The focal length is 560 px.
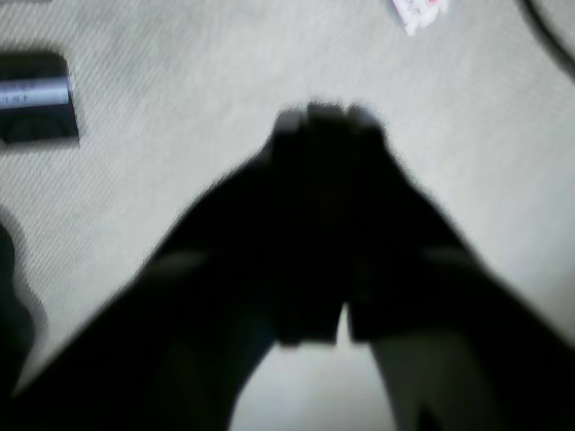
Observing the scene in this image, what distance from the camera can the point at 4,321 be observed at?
73.5 centimetres

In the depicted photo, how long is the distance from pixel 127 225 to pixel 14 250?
0.443 feet

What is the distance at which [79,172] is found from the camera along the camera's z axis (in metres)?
0.656

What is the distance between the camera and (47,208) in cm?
68.0

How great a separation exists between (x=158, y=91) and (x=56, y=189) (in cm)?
17.5

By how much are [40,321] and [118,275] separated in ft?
0.408

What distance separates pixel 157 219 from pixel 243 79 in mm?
221

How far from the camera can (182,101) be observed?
62.9 centimetres

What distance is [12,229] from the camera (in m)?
0.688

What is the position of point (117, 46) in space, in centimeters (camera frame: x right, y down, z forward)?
(-17.2, -17.2, 56.8)

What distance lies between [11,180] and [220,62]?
27.0 centimetres

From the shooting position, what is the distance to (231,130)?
2.205ft

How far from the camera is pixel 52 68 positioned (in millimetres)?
557

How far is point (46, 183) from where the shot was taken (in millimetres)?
655

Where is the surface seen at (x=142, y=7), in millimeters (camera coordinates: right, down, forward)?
(-142, -205, 547)

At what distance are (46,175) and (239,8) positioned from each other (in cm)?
28.9

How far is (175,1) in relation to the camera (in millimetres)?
552

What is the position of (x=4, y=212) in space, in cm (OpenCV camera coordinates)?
(-32.8, -0.5, 66.8)
